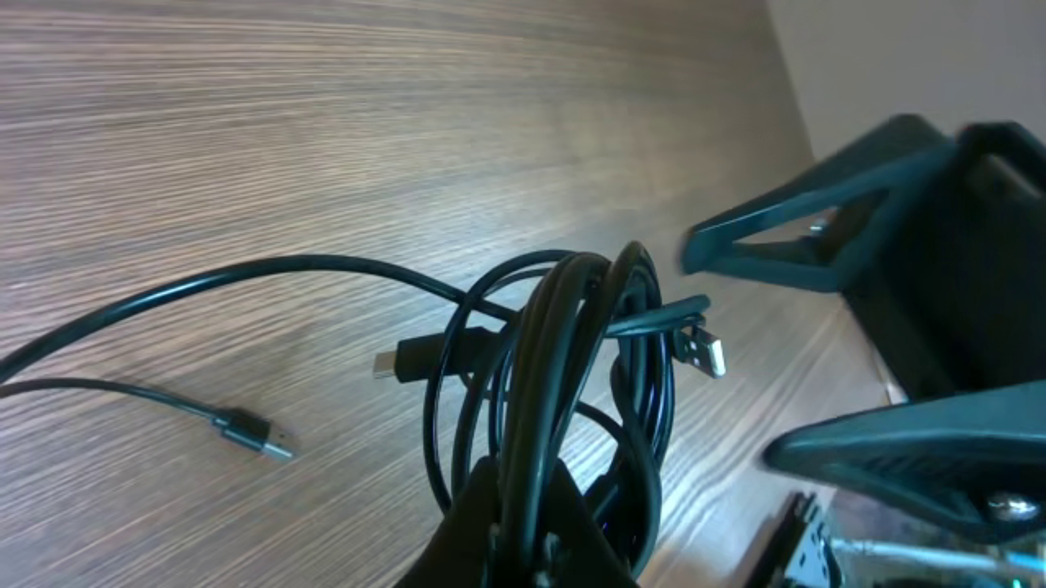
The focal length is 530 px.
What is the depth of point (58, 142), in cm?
20.2
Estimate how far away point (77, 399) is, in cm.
19.3
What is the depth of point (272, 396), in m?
0.237
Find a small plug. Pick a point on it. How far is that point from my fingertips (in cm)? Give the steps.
Where the fingertips would meet: pixel (518, 482), depth ≈ 9.5 cm
Small plug: pixel (249, 430), depth ≈ 22.5 cm
Forward = object depth − fingertip depth = 22.5 − 9.5 = 13.0 cm
Right of the fingertips ≈ -11.7 cm
Down from the fingertips ≈ 2.4 cm
Distance = √(forward² + right² + down²) = √(13.0² + (-11.7)² + 2.4²) = 17.7 cm
